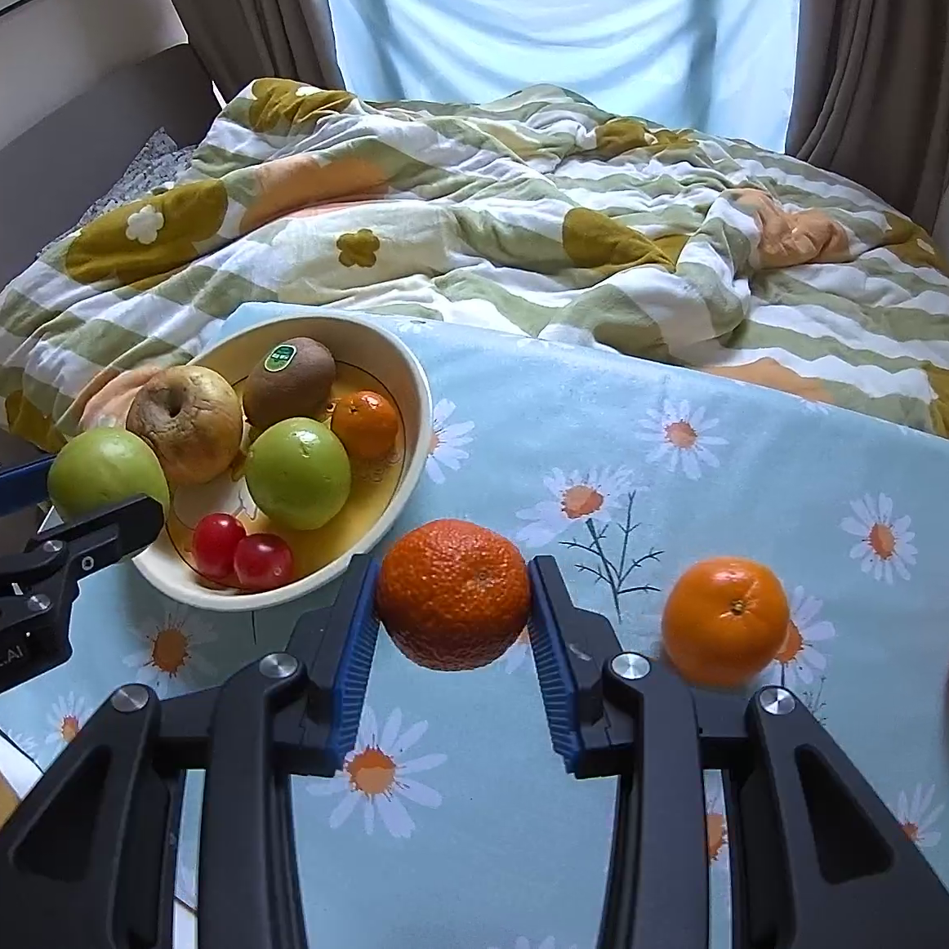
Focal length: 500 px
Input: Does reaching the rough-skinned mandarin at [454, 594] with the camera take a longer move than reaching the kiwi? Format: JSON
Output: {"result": "no"}
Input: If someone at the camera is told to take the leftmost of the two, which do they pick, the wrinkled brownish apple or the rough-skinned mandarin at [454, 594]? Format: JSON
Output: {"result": "the wrinkled brownish apple"}
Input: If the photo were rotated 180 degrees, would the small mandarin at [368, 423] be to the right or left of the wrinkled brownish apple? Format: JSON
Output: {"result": "left"}
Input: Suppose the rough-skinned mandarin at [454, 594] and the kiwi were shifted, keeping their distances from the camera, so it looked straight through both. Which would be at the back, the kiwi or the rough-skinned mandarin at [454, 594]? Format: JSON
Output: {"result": "the kiwi"}
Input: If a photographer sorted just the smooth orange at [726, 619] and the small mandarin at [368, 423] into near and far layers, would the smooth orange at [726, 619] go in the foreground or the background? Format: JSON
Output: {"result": "the foreground"}
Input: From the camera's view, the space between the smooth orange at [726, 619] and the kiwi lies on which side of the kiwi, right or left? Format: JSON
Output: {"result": "right"}
